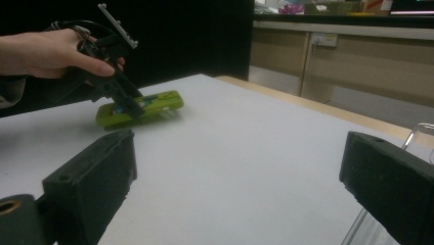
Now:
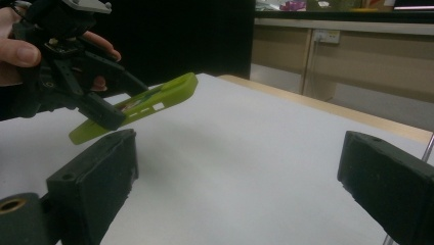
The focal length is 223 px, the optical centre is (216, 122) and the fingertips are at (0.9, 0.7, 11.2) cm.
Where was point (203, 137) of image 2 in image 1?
[199, 134]
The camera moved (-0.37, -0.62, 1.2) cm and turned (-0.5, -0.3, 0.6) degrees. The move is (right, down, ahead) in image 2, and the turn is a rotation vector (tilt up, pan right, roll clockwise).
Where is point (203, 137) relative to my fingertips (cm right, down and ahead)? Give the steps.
Match in image 1: (199, 134)
Lens distortion: small
With the camera's turn undone = (199, 134) rotated by (0.5, 0.3, -0.6) degrees = (200, 132)
Disparity in y = 132 - 137 = -5 px, too small to triangulate
Estimated depth ~ 35.8 cm
Right of the camera ~ -2.2 cm
Down from the camera ~ 2.3 cm
Offset = (right, down, depth) - fingertips = (-2.2, 2.3, 35.8) - (0.9, 0.7, 11.2) = (-3.1, 1.6, 24.6) cm
Would the fingertips close on that exact spot? no
